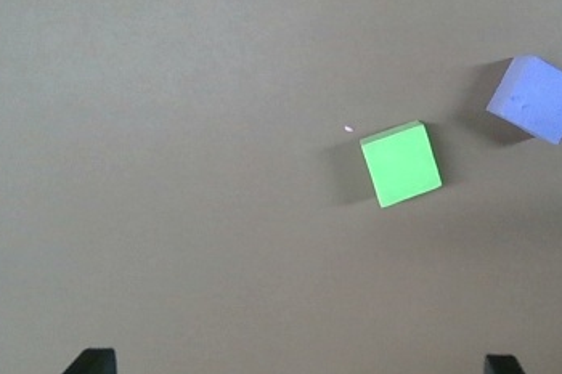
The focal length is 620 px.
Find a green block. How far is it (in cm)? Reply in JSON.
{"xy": [400, 164], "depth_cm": 56.3}
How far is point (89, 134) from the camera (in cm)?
62.2
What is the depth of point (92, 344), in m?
0.64
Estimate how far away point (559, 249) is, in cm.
63.0
